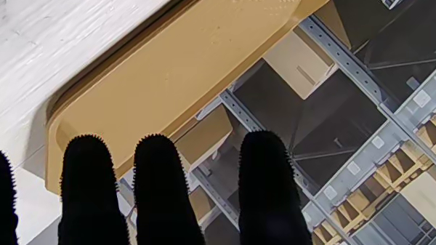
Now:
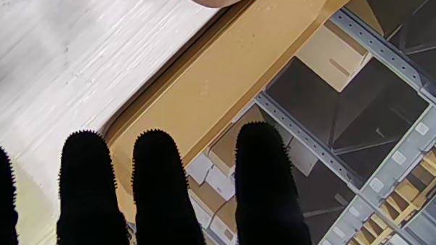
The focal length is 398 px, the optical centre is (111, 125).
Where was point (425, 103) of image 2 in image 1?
[383, 118]
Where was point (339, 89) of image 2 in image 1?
[304, 96]
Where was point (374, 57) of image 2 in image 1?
[340, 68]
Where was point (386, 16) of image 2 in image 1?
[354, 30]
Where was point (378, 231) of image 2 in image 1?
[328, 238]
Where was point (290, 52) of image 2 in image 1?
[258, 53]
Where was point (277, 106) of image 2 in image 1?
[242, 107]
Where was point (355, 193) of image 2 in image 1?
[309, 199]
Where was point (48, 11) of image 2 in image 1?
out of view
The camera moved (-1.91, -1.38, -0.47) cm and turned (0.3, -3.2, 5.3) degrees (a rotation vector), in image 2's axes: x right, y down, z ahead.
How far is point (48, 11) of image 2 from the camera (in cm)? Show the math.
In image 1: out of view, so can't triangulate
Depth ≈ 14.3 cm
